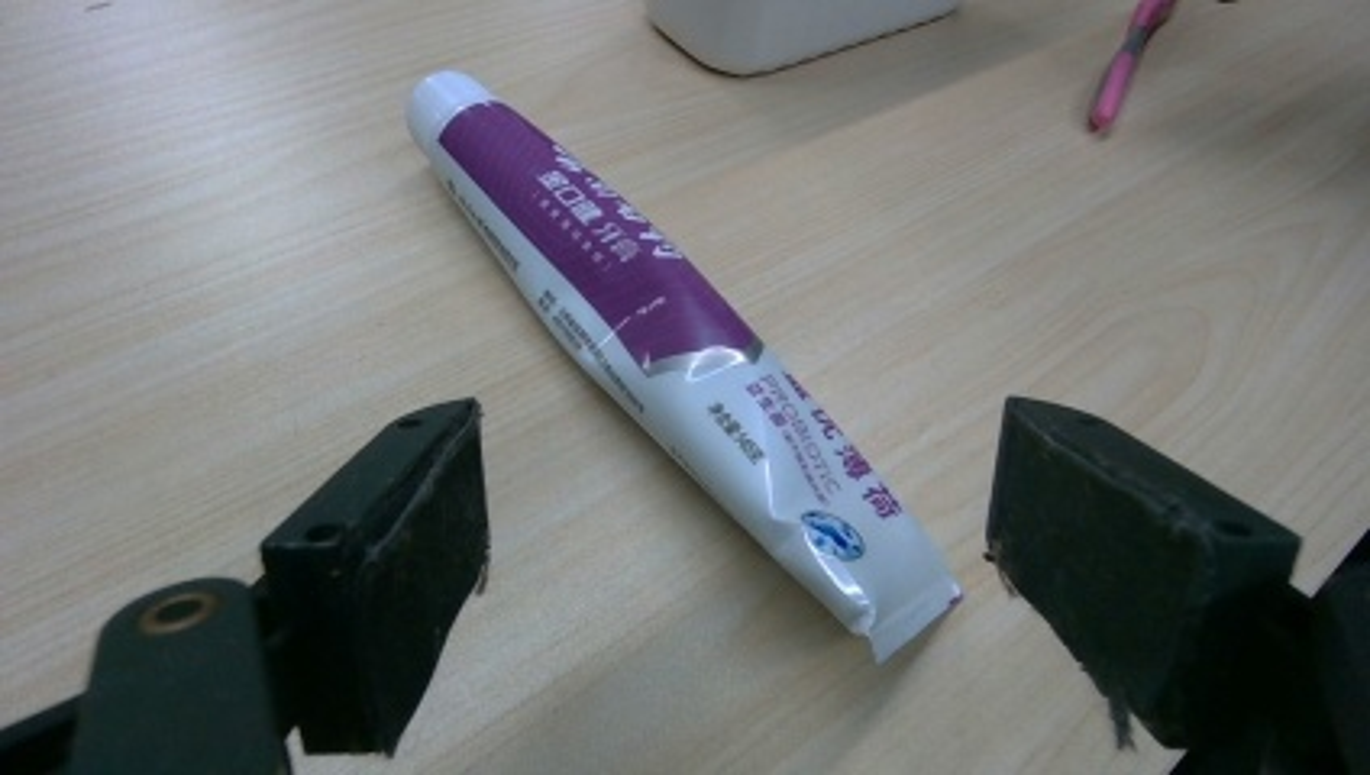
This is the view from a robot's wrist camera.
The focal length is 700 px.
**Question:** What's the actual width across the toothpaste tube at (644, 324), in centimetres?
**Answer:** Approximately 3.3 cm.

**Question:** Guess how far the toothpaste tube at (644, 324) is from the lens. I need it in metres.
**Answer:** Estimated at 0.160 m.

